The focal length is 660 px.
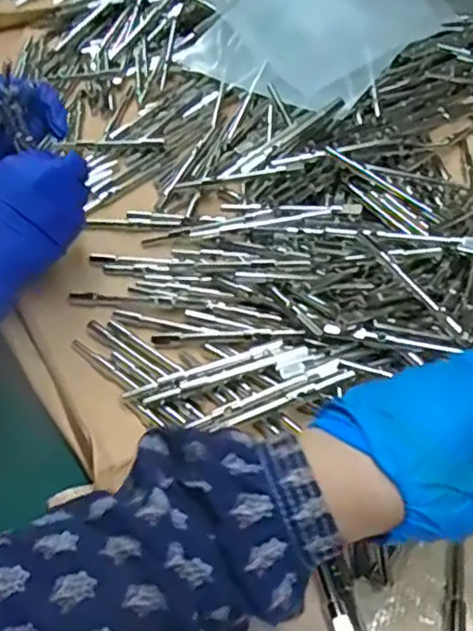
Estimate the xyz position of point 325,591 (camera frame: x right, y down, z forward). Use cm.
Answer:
(4.6, 14.3, 34.4)

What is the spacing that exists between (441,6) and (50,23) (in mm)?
476

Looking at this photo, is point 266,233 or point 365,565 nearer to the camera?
point 365,565

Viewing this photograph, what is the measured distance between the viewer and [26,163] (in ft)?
1.519

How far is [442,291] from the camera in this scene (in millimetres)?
453

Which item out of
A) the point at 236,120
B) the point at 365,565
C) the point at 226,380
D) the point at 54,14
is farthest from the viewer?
the point at 54,14

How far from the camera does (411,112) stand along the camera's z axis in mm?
620

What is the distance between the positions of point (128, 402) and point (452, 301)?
8.80 inches

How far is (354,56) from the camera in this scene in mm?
647

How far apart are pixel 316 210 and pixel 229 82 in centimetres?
23.1

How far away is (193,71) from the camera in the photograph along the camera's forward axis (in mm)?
706

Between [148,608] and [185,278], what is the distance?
287 mm

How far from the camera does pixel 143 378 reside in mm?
459

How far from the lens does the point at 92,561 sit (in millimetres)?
269

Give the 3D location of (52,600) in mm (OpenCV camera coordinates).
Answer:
(-72, 112, 260)

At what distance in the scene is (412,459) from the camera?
269 millimetres

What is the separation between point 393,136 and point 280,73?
0.467ft

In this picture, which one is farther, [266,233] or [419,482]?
[266,233]

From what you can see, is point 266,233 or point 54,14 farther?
point 54,14

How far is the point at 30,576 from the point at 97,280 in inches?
11.51

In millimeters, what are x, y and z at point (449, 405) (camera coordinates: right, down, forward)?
(93, 39, 289)

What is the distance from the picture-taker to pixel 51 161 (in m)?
0.475

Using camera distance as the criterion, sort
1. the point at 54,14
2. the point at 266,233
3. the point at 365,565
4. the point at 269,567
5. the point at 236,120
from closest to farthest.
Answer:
the point at 269,567, the point at 365,565, the point at 266,233, the point at 236,120, the point at 54,14
